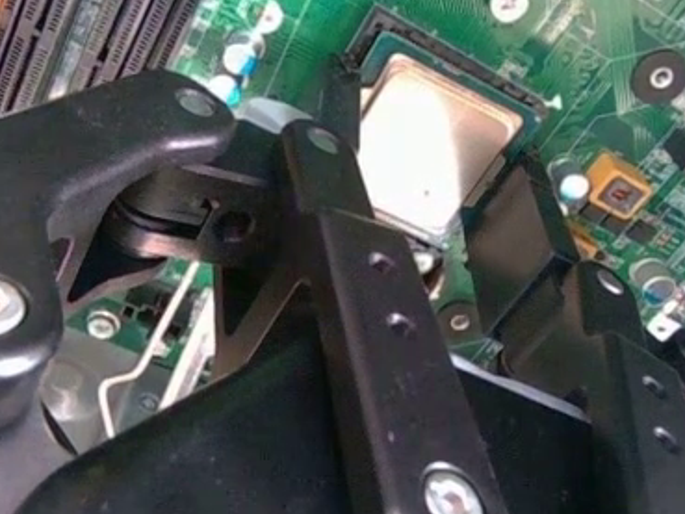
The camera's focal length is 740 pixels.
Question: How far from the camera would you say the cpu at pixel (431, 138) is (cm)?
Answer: 14.9 centimetres

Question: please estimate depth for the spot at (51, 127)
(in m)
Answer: 0.088 metres

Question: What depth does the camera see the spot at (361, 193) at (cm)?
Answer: 10.2 centimetres

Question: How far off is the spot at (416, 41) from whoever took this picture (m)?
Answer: 0.141 metres

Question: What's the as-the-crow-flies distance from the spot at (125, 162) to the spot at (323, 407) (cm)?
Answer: 3.9 centimetres

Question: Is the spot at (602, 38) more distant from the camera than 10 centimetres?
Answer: yep

